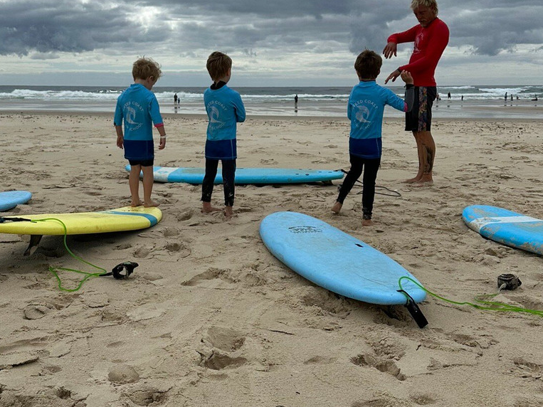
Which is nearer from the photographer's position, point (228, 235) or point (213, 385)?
point (213, 385)

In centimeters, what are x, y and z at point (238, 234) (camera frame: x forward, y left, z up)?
(409, 25, -23)

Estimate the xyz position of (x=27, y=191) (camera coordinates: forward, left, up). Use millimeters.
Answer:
(5310, 2450, 126)

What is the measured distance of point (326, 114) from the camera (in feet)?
62.0

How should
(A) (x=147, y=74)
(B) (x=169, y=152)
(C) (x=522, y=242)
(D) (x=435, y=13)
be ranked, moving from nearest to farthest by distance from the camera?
(C) (x=522, y=242)
(A) (x=147, y=74)
(D) (x=435, y=13)
(B) (x=169, y=152)

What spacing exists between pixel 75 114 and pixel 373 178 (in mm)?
14918

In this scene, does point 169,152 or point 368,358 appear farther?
point 169,152

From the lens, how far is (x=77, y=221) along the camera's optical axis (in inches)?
142

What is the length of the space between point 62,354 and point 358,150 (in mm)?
2845

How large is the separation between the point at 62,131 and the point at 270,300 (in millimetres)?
9450

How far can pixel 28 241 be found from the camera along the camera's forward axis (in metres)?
3.81

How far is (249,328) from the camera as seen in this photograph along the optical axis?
8.48 ft

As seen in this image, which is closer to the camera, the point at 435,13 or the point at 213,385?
the point at 213,385

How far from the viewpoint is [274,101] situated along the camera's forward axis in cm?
3094

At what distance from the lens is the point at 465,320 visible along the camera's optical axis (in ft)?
9.04

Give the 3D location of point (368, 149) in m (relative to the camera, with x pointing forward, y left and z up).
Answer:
(4.33, -0.76, 0.43)

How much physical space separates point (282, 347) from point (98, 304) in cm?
103

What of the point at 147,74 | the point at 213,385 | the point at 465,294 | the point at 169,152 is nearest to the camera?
the point at 213,385

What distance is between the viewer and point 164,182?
6.02m

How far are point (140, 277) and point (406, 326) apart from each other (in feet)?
5.00

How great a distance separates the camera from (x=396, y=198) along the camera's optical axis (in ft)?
17.5

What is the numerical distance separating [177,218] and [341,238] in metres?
1.51

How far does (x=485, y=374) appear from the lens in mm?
2251
